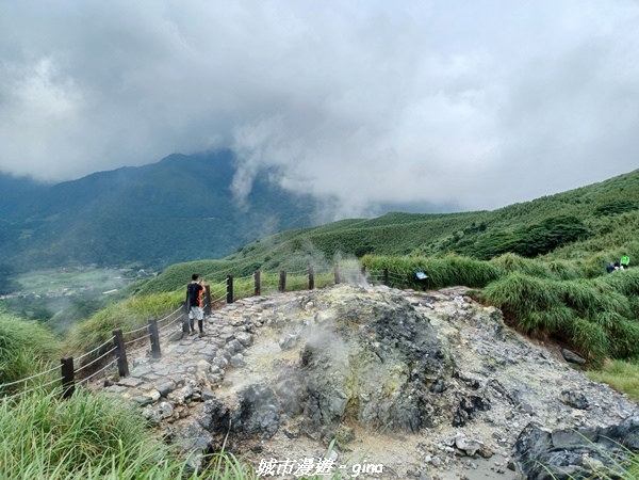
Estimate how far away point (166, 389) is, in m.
5.844
